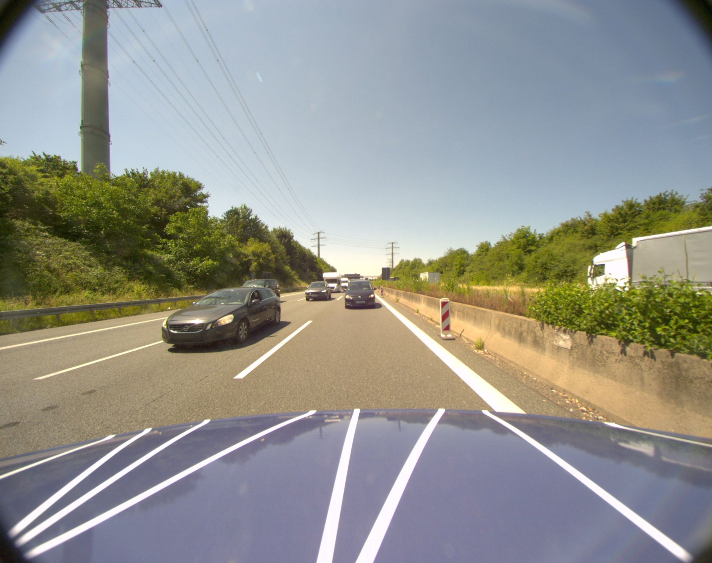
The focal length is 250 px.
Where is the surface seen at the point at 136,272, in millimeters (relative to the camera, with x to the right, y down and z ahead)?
(-16950, -891, 19190)

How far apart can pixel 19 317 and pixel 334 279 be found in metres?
33.0

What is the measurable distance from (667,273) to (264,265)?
42.5 meters

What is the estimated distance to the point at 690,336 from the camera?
7.77 feet

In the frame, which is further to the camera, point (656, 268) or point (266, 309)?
point (656, 268)

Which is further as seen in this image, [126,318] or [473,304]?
[126,318]

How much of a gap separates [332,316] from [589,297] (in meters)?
9.59

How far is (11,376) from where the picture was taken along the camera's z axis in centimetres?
488

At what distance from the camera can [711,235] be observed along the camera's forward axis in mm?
10562

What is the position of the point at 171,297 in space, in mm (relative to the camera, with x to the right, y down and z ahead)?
(-13021, 885, 17498)

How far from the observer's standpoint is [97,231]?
2262 centimetres

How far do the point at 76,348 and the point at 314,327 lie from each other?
660 cm

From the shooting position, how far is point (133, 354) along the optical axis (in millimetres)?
6175

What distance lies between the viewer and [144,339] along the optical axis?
7941mm

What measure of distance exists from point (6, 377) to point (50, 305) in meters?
10.8

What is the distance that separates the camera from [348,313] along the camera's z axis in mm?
12920

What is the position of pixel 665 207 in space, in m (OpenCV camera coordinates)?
(31.22, -7.76, 25.36)

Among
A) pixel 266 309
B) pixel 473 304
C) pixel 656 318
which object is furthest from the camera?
pixel 266 309

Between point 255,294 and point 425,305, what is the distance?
6732mm

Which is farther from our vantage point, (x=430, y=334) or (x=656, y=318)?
(x=430, y=334)

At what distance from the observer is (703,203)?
20.1 meters

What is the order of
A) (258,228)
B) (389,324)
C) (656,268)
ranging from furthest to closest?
1. (258,228)
2. (656,268)
3. (389,324)

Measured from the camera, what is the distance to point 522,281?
3840 cm
